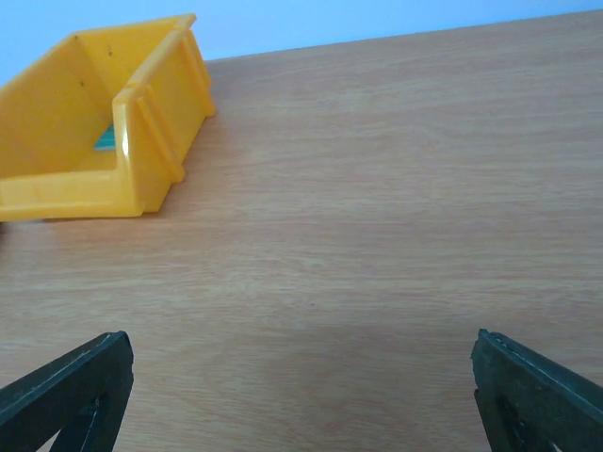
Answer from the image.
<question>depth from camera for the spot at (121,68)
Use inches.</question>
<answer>13.0 in</answer>
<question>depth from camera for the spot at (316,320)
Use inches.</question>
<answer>7.1 in</answer>
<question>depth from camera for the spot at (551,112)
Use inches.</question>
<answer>10.3 in</answer>
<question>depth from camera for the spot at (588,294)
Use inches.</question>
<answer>6.5 in</answer>
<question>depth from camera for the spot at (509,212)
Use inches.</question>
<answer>8.1 in</answer>
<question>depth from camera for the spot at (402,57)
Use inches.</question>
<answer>14.0 in</answer>
